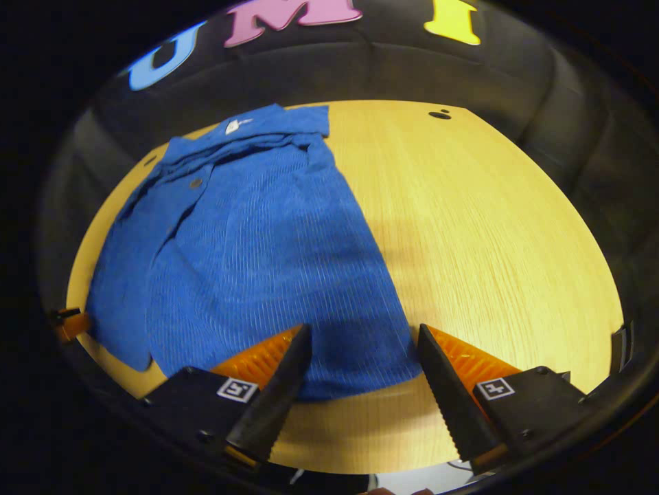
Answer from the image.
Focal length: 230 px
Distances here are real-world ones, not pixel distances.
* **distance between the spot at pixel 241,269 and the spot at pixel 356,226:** 10.5 centimeters
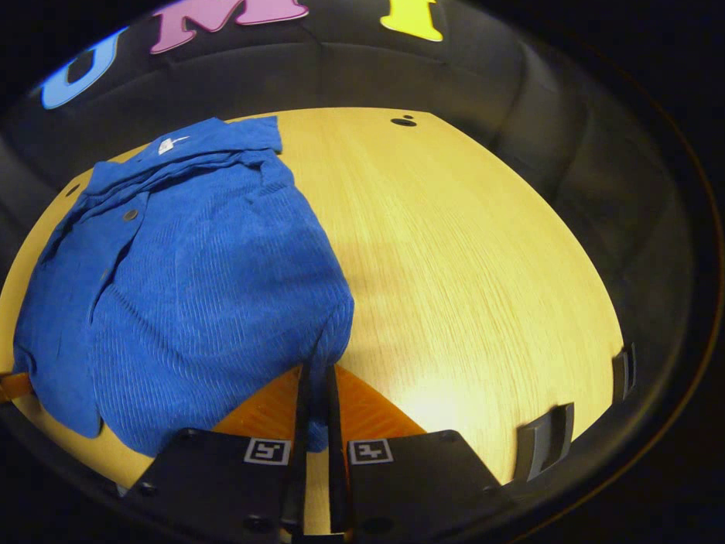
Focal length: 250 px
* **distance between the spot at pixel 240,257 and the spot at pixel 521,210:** 33.1 centimeters
